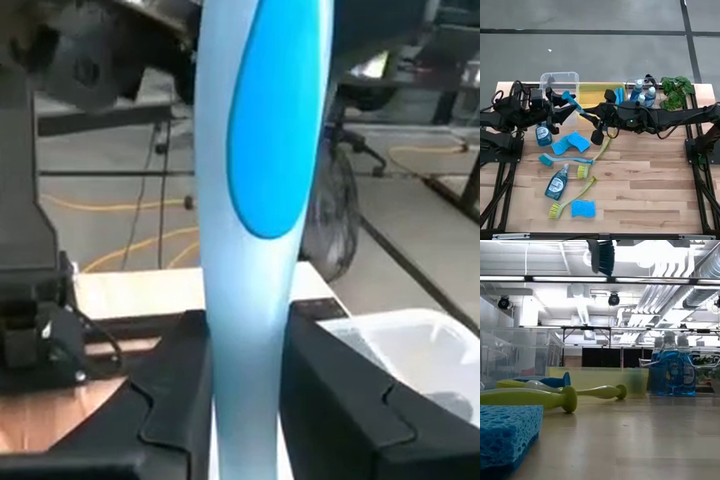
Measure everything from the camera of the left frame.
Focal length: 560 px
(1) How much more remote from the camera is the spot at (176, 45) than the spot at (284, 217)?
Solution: 82 mm
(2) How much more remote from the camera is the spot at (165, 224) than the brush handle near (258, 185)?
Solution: 2411 mm
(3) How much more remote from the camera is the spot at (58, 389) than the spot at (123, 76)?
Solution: 351 mm
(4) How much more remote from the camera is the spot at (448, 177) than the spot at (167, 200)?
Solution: 804 mm
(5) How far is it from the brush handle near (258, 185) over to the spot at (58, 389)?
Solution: 493 mm
